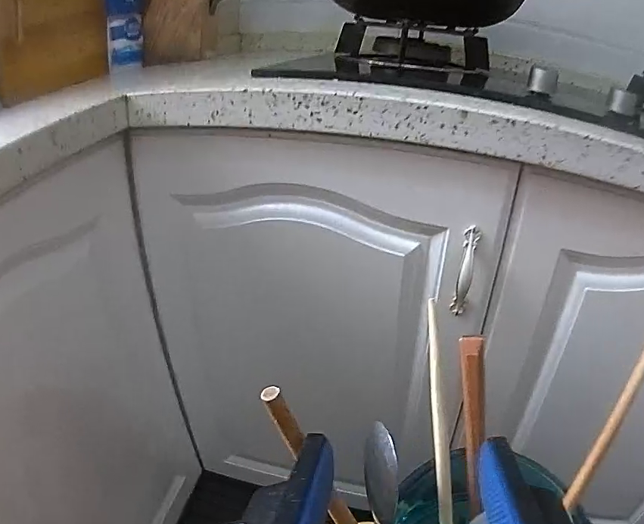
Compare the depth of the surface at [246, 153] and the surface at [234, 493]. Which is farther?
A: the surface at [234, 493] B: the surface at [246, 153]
A
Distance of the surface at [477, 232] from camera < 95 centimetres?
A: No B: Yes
B
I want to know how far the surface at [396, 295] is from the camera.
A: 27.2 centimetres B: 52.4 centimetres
B
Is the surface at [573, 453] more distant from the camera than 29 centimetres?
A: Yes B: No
A
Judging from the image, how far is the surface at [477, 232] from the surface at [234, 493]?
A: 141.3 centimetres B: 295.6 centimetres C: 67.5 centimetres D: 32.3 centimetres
C
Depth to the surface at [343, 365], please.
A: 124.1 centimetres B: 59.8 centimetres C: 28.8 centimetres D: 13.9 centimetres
B
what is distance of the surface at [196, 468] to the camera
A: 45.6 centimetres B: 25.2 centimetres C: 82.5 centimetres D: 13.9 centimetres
C
